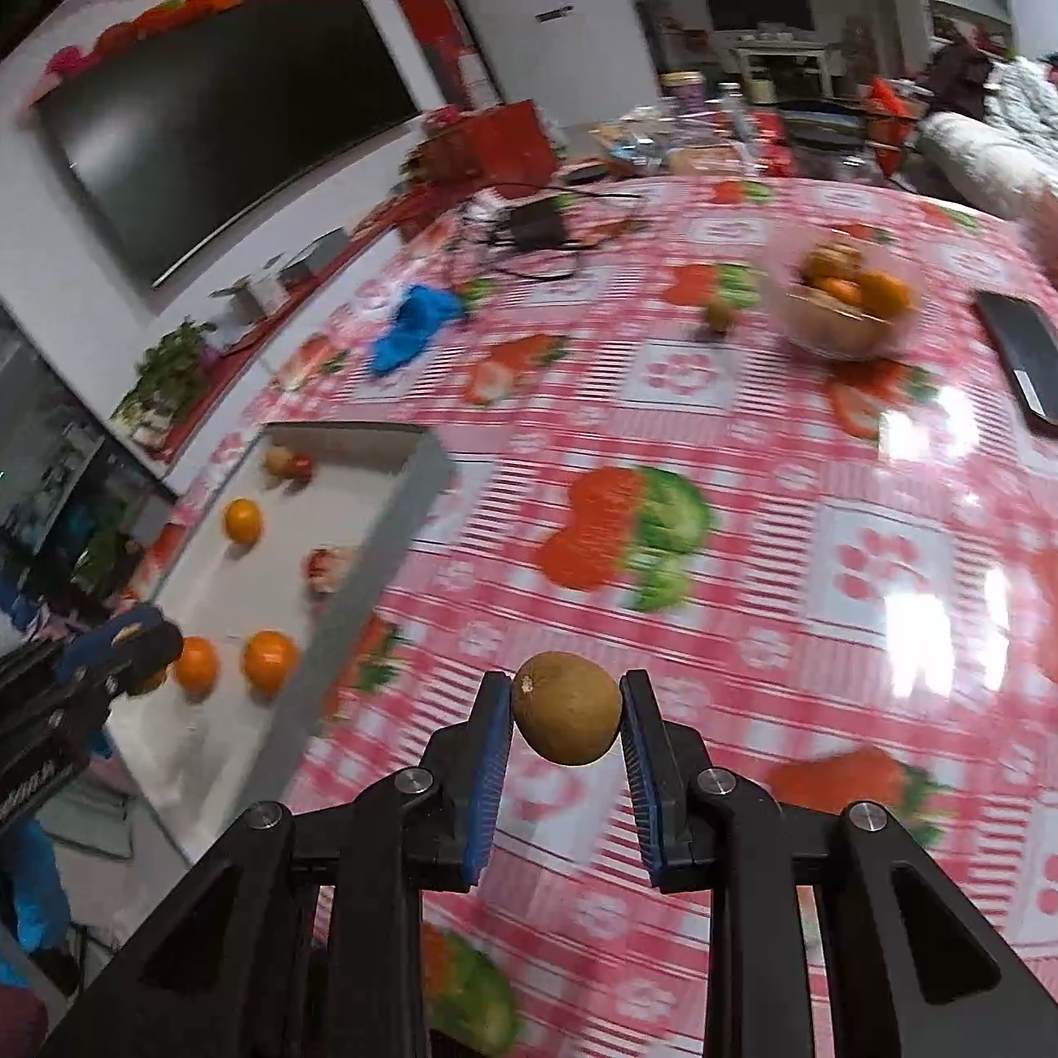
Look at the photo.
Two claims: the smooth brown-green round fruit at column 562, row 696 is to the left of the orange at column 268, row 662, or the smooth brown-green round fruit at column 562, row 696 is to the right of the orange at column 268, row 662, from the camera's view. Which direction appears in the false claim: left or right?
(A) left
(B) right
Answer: A
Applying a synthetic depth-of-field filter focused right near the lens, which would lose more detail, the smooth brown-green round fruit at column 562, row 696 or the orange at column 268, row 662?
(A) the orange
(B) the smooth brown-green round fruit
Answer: A
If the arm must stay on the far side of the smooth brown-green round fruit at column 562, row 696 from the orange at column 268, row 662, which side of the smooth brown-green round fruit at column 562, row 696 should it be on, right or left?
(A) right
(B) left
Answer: A
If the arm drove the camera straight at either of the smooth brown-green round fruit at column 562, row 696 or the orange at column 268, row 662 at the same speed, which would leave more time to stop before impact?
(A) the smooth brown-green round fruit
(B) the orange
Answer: B
